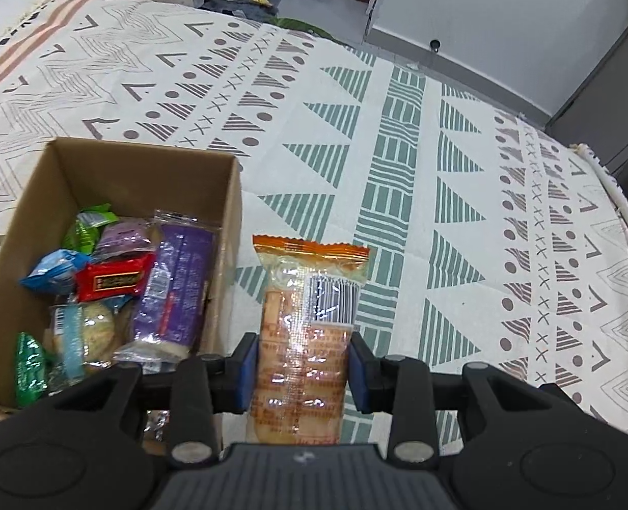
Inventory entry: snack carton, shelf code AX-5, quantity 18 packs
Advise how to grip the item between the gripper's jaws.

Gently, to avoid crushing it

Please determine whether the orange cracker packet at column 308, row 319 is closer to the camera than the purple packet at column 178, row 288.

yes

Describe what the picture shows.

A black gripper is at a clear packet of crackers with orange ends, beside an open cardboard box of wrapped snacks on a patterned cloth.

I want to know how far the bedspread at column 410, row 140 is from the purple packet at column 178, row 288. Report lengths in cm.

33.5

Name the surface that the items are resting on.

A patterned cloth

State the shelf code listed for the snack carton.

AX-5

